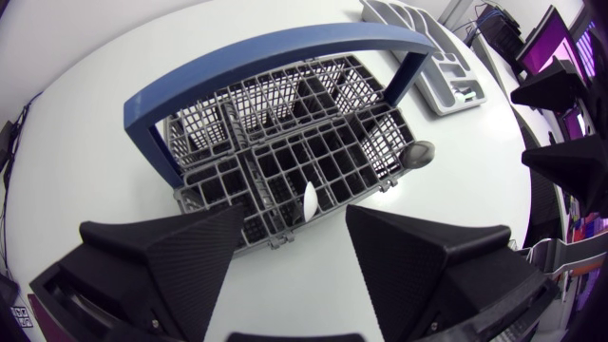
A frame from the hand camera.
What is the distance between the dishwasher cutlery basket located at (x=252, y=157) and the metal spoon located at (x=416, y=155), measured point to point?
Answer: Around 14.1 centimeters.
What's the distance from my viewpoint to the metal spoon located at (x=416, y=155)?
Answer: Roughly 16.9 centimeters.
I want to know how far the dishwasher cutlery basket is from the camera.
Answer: 16.6 centimeters, roughly.
